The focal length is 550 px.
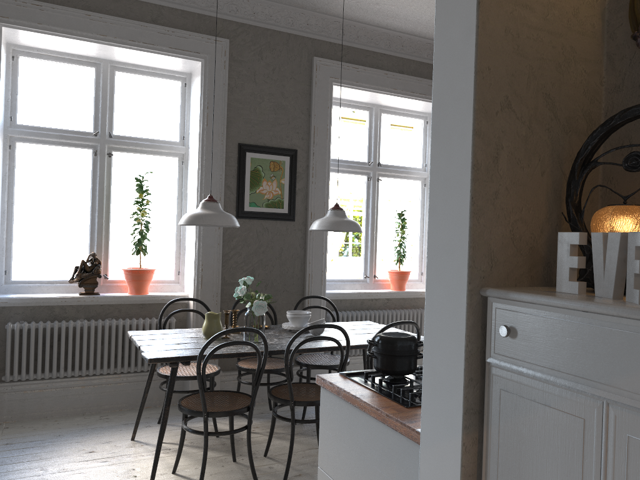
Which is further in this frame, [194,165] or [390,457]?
[194,165]

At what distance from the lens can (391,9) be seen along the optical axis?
455 cm

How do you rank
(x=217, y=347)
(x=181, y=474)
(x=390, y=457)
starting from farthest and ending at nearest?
(x=181, y=474) → (x=217, y=347) → (x=390, y=457)

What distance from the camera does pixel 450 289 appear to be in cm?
141

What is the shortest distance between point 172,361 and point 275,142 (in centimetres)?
226

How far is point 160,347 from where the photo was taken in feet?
10.7

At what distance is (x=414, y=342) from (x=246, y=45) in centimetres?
332

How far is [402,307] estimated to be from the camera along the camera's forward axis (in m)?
5.55

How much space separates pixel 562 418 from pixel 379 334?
106cm

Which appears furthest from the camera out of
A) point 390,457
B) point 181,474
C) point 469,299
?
point 181,474

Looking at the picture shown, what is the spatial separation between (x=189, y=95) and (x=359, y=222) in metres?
5.21

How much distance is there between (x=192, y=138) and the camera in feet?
15.1

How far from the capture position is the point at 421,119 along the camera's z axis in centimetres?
584

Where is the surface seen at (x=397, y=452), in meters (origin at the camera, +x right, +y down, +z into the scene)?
(0.16, 0.65, 1.69)

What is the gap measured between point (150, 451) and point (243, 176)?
217 cm

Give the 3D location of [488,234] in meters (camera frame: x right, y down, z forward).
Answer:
(0.36, -0.01, 1.37)

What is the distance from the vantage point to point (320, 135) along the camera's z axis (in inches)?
191

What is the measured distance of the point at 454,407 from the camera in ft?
4.53

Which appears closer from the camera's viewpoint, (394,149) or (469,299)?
(469,299)

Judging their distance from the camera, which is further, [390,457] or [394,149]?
[394,149]

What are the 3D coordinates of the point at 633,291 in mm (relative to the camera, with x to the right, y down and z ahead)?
(566, 101, 1082)

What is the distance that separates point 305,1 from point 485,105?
354cm

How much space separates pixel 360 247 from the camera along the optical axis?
9.60 meters
